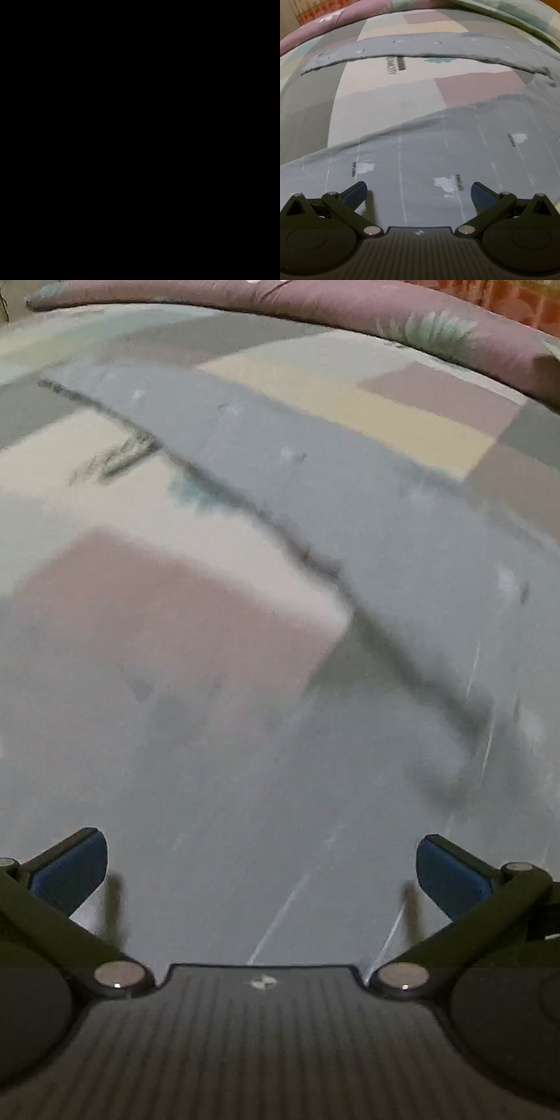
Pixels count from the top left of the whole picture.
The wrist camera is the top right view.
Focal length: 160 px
1. Along the viewing direction, how far away is the surface at column 474, row 168, in inches?
about 6.5 inches
2. how far away is the surface at column 351, row 217 from the camera in this shot
Report lengths in inches.
about 2.7 inches
3. Say how far the surface at column 340, row 191 is from the surface at column 555, row 122. Report lengths in inches.
about 12.7 inches
4. Give me the depth of the surface at column 555, row 122. Report lengths in inches.
about 7.4 inches
5. The surface at column 486, row 71 or the surface at column 340, row 191: which one is nearer the camera?
the surface at column 340, row 191
